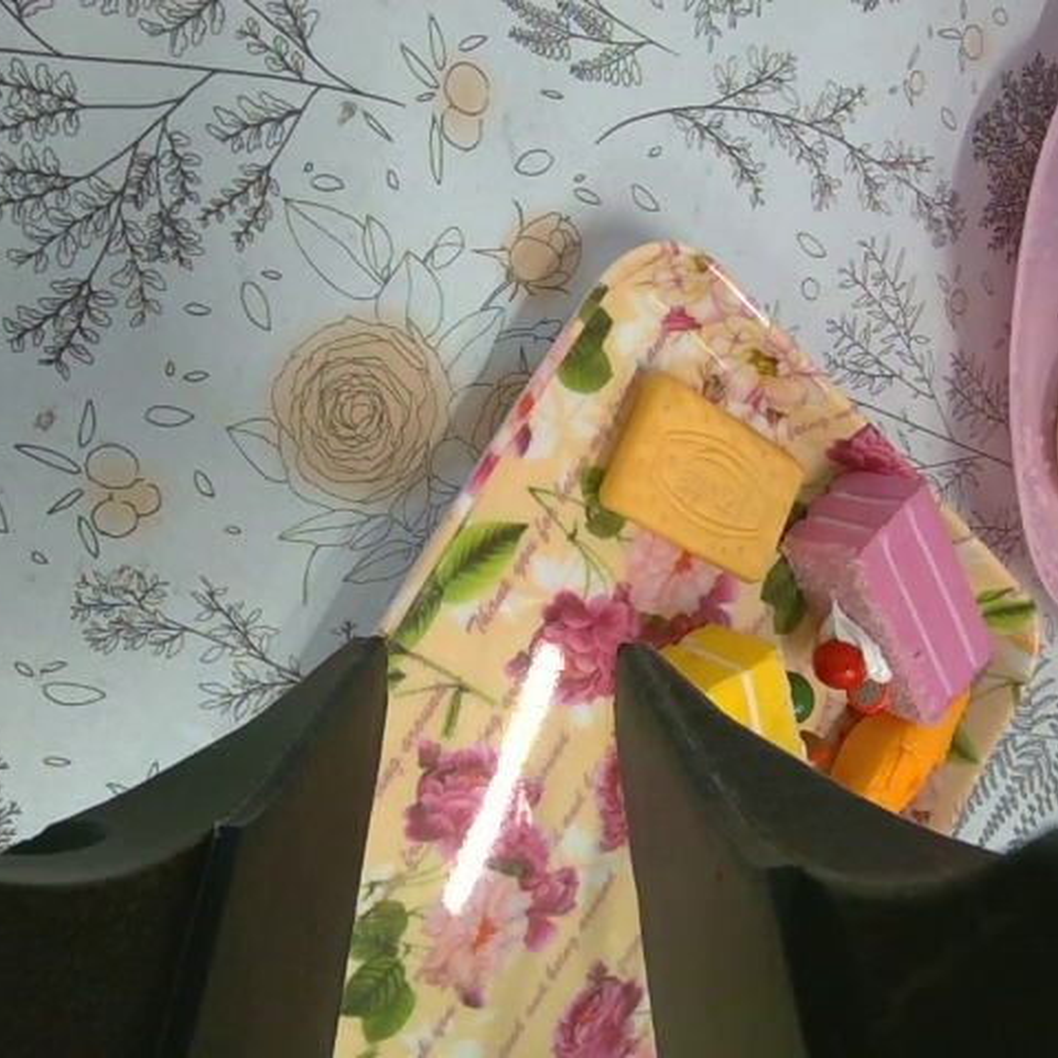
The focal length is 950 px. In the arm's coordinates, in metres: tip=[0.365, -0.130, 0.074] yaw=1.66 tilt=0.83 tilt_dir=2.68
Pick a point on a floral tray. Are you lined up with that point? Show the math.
Floral tray: at (494, 953)
Where the gripper would land if lowered straight down: (352, 573)
Offset right in the image ≈ 0.033 m
Offset up in the image ≈ -0.101 m
Image right, in the arm's axes = (cos(yaw), sin(yaw)) = (cos(1.66), sin(1.66)) = (-0.089, 0.996)
Image up, in the arm's axes = (-sin(yaw), cos(yaw)) = (-0.996, -0.089)
Move = offset right · image right + offset up · image up = 0.033 · (-0.089, 0.996) + (-0.101) · (-0.996, -0.089) = (0.098, 0.042) m
New position = tip + move = (0.365, -0.130) + (0.098, 0.042) = (0.463, -0.088) m
Distance to move = √(0.098² + 0.042²) = 0.107 m
Lined up (within 0.02 m)? 0.107 ≥ 0.02, so no
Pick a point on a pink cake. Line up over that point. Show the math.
Pink cake: at (871, 556)
Where the gripper would land if lowered straight down: (352, 573)
Offset right in the image ≈ 0.127 m
Offset up in the image ≈ -0.003 m
Image right, in the arm's axes = (cos(yaw), sin(yaw)) = (cos(1.66), sin(1.66)) = (-0.089, 0.996)
Image up, in the arm's axes = (-sin(yaw), cos(yaw)) = (-0.996, -0.089)
Move = offset right · image right + offset up · image up = 0.127 · (-0.089, 0.996) + (-0.003) · (-0.996, -0.089) = (-0.008, 0.127) m
New position = tip + move = (0.365, -0.130) + (-0.008, 0.127) = (0.357, -0.003) m
Distance to move = √((-0.008)² + 0.127²) = 0.127 m
Lined up before the move (within 0.02 m)? 0.127 ≥ 0.02, so no
